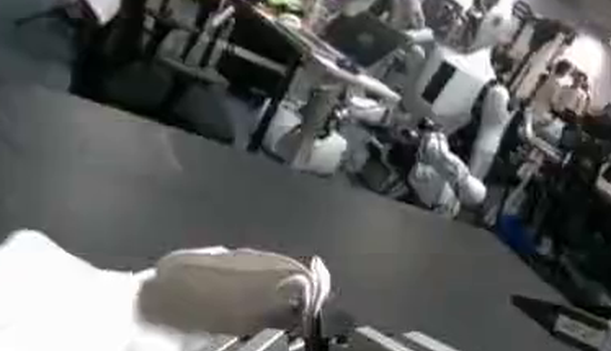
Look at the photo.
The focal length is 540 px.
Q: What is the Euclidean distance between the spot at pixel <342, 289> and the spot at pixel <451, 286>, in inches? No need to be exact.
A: ~7in
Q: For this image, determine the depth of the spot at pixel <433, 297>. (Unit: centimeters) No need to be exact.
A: ~58cm
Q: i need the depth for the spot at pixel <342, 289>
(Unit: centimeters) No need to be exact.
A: ~50cm
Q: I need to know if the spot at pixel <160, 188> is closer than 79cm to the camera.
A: yes
